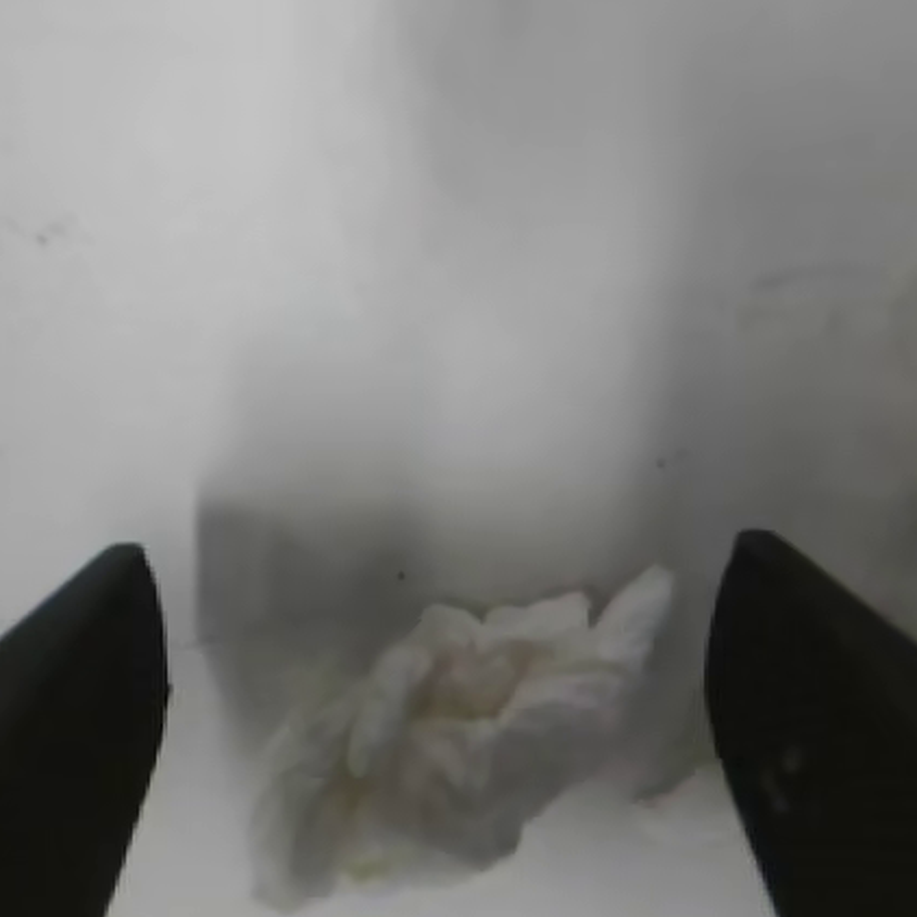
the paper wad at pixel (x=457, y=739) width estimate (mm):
47
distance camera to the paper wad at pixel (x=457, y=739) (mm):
127
